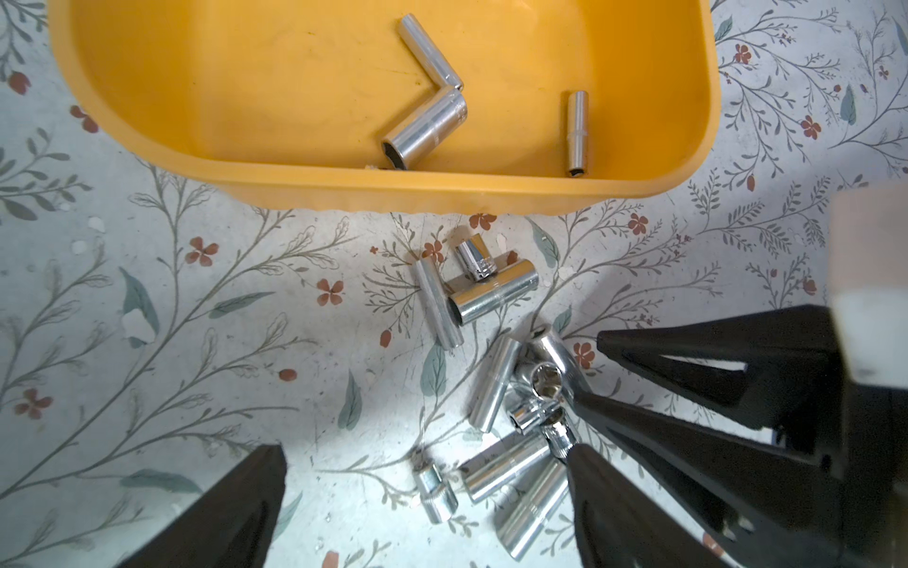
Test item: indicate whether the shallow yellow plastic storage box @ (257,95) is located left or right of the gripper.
Left, judging by the image.
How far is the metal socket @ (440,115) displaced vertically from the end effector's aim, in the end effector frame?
Looks like 85 mm up.
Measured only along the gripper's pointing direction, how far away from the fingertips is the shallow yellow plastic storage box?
Close to 123 mm.
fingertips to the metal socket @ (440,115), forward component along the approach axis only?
Estimated 123 mm.
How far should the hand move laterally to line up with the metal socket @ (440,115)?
Close to 3 mm right.
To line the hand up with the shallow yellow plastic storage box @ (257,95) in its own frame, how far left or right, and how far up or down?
It's 90 mm left and 94 mm up in the gripper's frame.
